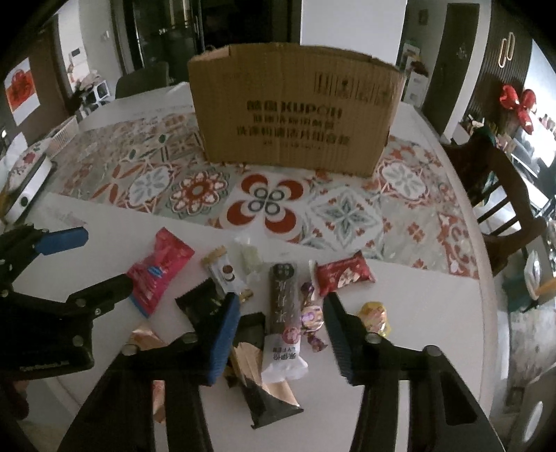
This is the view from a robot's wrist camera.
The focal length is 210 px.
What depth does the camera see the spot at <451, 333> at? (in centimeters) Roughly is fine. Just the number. 15
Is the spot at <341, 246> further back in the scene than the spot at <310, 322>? Yes.
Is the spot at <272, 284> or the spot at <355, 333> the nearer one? spot at <355, 333>
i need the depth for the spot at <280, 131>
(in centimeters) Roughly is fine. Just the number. 22
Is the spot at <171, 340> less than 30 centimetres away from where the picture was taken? Yes.
